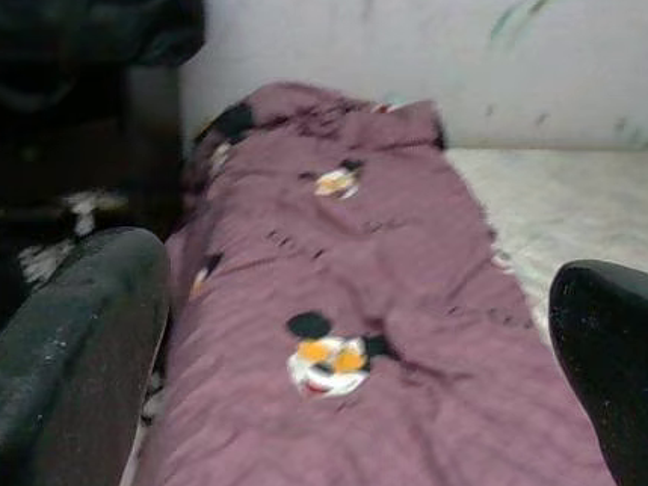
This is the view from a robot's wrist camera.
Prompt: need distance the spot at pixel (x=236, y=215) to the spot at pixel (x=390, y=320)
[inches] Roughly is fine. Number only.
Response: 14

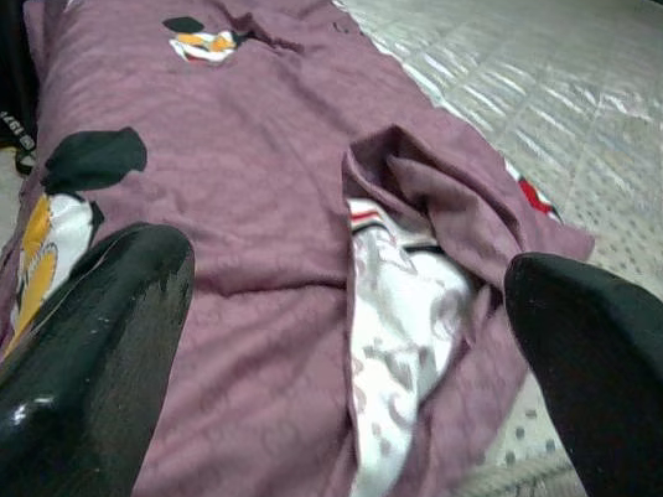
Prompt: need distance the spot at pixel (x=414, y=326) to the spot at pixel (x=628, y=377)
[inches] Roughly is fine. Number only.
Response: 7

